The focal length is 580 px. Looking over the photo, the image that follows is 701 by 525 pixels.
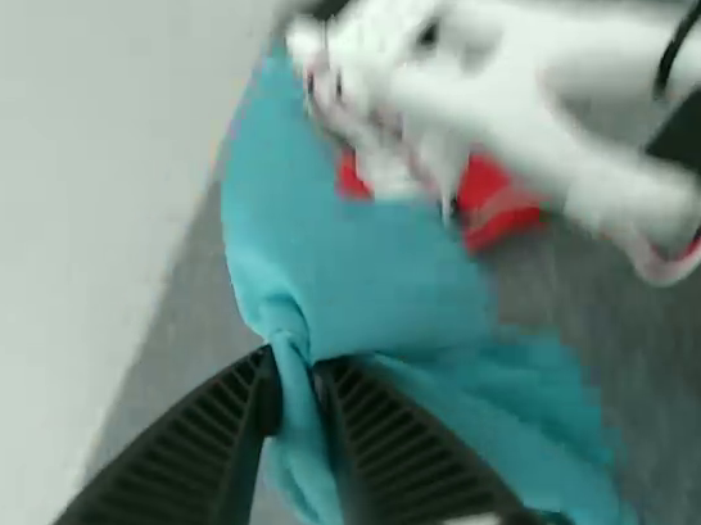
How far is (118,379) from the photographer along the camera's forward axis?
1.798 feet

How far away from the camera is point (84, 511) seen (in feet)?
0.262

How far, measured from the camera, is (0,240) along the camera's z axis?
0.457m

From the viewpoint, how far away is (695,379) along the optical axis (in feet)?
1.108

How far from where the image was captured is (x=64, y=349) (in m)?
0.503

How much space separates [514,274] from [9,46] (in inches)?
17.16

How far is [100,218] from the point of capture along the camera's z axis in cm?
52.7

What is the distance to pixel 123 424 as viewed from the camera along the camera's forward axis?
1.779 feet

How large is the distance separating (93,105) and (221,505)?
514 mm

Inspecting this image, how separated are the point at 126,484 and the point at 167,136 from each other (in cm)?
54.1

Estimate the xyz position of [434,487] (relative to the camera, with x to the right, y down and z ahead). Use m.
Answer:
(0.013, 0.034, 0.087)

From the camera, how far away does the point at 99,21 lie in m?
0.519

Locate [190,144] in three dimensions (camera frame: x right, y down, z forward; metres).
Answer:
(-0.168, -0.124, 0.604)

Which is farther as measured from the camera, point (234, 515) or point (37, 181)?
point (37, 181)

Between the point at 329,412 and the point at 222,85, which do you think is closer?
the point at 329,412

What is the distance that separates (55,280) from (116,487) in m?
0.466

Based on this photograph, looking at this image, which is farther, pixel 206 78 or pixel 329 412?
pixel 206 78
